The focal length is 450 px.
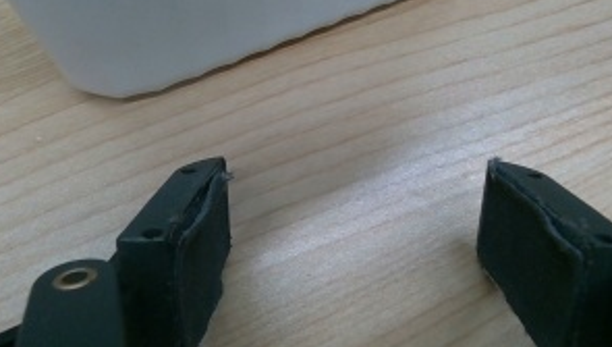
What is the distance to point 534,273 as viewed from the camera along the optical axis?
0.074 meters

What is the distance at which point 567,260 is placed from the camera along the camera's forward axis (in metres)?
0.065

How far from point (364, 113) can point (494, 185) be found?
49 mm

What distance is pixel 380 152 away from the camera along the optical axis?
119 millimetres

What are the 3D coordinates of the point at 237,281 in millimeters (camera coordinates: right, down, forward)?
(-16, 24, 102)

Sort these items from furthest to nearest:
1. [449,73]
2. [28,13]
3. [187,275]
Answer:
1. [449,73]
2. [28,13]
3. [187,275]

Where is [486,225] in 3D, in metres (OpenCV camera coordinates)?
(0.035, 0.010, 0.088)

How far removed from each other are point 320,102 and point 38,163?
77mm

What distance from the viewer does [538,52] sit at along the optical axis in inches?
5.37

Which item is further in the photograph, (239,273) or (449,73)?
(449,73)

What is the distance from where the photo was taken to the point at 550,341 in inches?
2.73

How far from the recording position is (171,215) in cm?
7.2

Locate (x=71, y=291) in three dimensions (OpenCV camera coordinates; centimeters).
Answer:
(-3.2, 1.6, 6.1)

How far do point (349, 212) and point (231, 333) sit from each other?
3.9 centimetres

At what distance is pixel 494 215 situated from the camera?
0.085 meters

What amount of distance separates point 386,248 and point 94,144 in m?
0.081

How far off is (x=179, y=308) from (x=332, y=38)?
0.323 ft

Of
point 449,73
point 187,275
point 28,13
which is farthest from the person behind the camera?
point 449,73

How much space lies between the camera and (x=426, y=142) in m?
0.121

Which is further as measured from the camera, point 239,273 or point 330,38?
point 330,38

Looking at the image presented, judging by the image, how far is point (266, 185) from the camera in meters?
0.114

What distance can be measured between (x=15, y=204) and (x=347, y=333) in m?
0.087

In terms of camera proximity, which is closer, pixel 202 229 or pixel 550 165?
pixel 202 229
